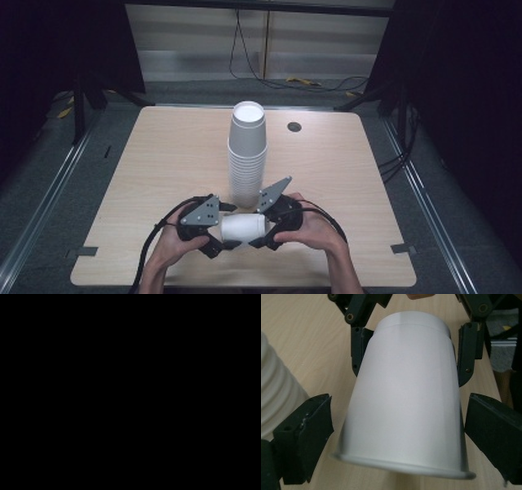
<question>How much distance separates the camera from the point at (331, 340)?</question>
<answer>31.6 cm</answer>
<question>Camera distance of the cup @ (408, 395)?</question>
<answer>7.5 cm</answer>
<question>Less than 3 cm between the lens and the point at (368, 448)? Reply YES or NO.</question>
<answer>NO</answer>
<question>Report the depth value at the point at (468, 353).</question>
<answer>11.2 cm</answer>
